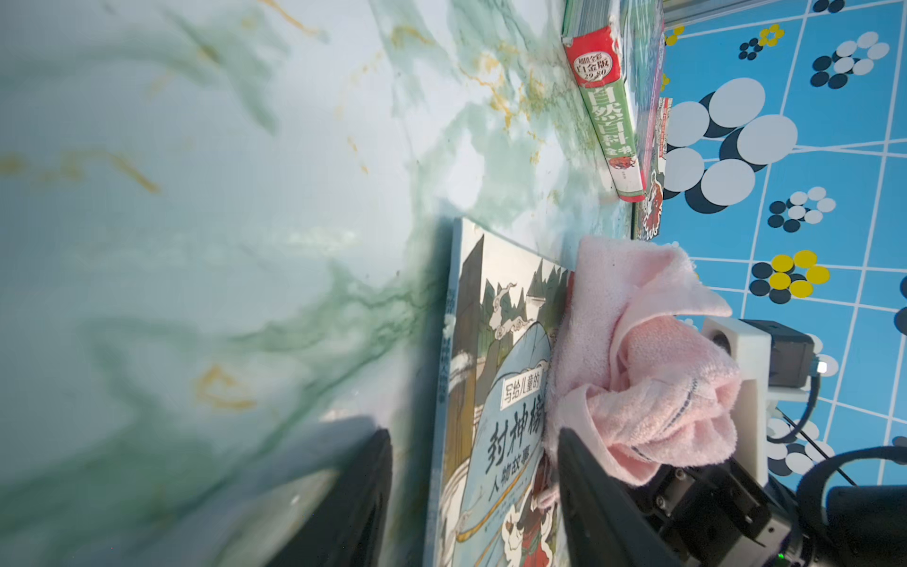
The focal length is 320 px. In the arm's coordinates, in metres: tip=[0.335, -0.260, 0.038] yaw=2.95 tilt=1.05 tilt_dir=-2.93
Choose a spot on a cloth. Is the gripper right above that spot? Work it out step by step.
Cloth: pixel (637, 369)
Spot straight below the gripper: (413, 422)
Error right in the picture ≈ 0.121 m
Error up in the picture ≈ -0.014 m (as if seen from straight overhead; perspective puts the point's pixel above the landing spot)
Picture right, in the arm's axes = (cos(yaw), sin(yaw)) = (cos(2.95), sin(2.95)) = (-0.982, 0.190)
Picture up, in the arm's axes = (-sin(yaw), cos(yaw)) = (-0.190, -0.982)
Move = error right · picture right + error up · picture up = 0.121 · (-0.982, 0.190) + (-0.014) · (-0.190, -0.982) = (-0.116, 0.037) m
Target = tip + move = (0.335, -0.260) + (-0.116, 0.037) = (0.219, -0.223) m
Distance to move = √((-0.116)² + 0.037²) = 0.122 m
Lined up (within 0.02 m)? 0.122 ≥ 0.02, so no
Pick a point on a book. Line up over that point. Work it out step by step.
Book: pixel (505, 373)
Spot straight below the gripper: (413, 422)
Error right in the picture ≈ 0.055 m
Error up in the picture ≈ -0.003 m
Picture right, in the arm's axes = (cos(yaw), sin(yaw)) = (cos(2.95), sin(2.95)) = (-0.982, 0.190)
Picture up, in the arm's axes = (-sin(yaw), cos(yaw)) = (-0.190, -0.982)
Move = error right · picture right + error up · picture up = 0.055 · (-0.982, 0.190) + (-0.003) · (-0.190, -0.982) = (-0.053, 0.013) m
Target = tip + move = (0.335, -0.260) + (-0.053, 0.013) = (0.282, -0.247) m
Distance to move = √((-0.053)² + 0.013²) = 0.055 m
Lined up before moving (within 0.02 m)? 0.055 ≥ 0.02, so no
